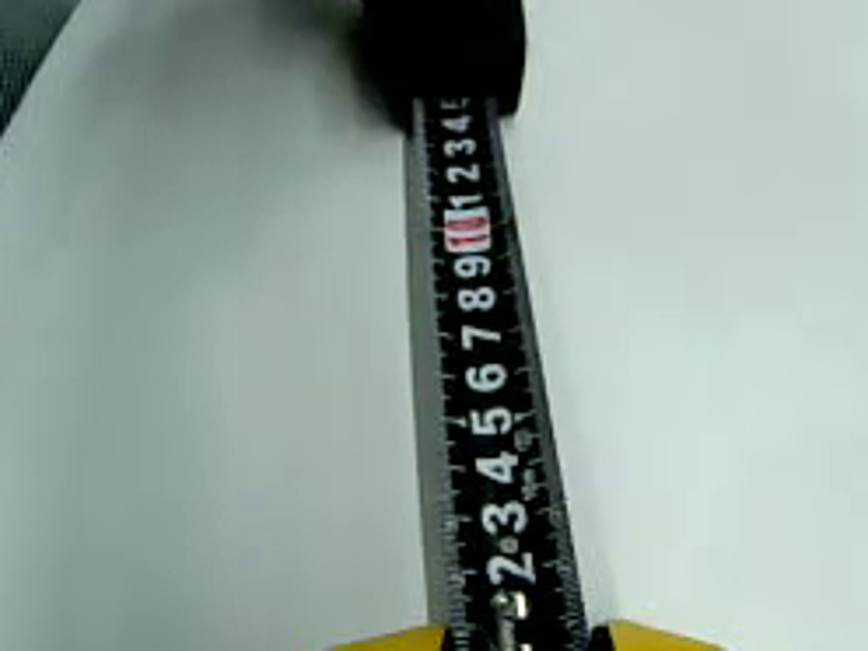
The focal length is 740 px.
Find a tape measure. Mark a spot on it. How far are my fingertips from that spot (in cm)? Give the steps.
Where the fingertips would meet: pixel (546, 603), depth ≈ 12.5 cm
Tape measure: pixel (512, 610), depth ≈ 11.7 cm
Forward = object depth - fingertip depth = 11.7 - 12.5 = -0.8 cm
Right of the fingertips ≈ -0.6 cm
Down from the fingertips ≈ -0.3 cm
Distance = sqrt(forward^2 + right^2 + down^2) = sqrt((-0.8)^2 + (-0.6)^2 + (-0.3)^2) = 1.0 cm
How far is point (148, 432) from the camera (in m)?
0.152
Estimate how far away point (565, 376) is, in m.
0.156
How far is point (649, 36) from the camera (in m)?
0.226
